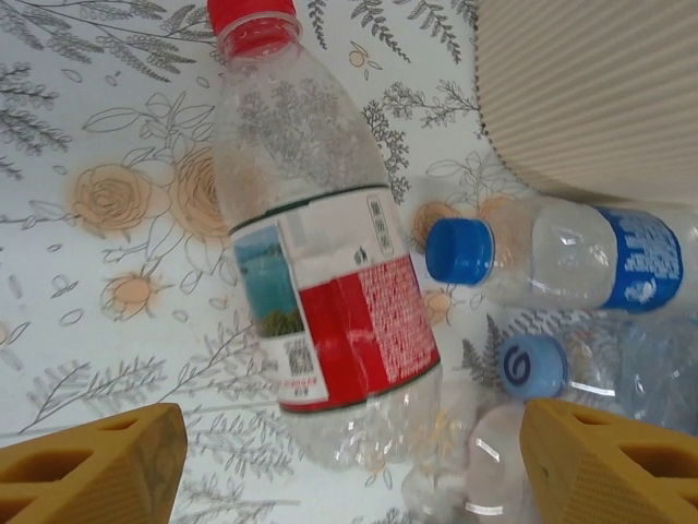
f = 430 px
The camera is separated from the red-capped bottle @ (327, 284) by 13.3 centimetres.
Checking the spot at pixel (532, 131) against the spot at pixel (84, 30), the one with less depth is the spot at pixel (84, 30).
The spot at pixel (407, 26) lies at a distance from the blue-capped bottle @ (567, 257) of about 13.5 centimetres.
